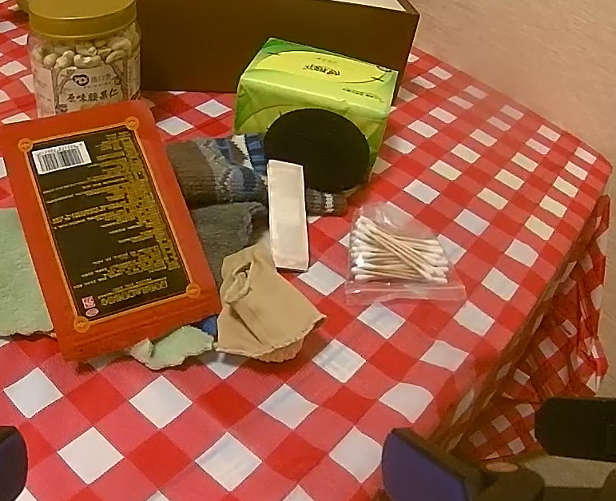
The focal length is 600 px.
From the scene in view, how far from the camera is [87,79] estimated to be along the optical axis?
456 mm

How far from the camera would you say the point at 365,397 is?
37.4cm

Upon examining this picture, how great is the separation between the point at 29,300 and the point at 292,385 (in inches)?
6.93

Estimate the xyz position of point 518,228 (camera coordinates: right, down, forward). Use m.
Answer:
(0.204, -0.023, 0.551)

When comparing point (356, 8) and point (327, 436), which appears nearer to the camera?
point (327, 436)

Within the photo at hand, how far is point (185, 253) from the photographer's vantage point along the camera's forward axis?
1.245 feet

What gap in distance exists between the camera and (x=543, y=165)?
0.655 m

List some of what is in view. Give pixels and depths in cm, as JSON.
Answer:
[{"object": "table", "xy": [141, 423], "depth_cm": 32.6}]

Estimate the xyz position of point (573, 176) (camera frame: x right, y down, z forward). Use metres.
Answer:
(0.316, -0.089, 0.654)

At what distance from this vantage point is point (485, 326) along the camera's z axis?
0.445m

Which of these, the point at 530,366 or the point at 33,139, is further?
the point at 530,366

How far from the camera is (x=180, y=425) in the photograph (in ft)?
1.084

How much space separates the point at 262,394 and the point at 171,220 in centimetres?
12.7

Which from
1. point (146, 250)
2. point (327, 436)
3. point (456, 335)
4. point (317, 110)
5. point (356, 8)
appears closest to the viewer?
point (327, 436)

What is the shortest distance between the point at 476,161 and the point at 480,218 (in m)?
0.102

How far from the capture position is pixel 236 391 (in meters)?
0.358

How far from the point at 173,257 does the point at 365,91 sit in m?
0.237

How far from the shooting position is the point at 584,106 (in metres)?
0.714
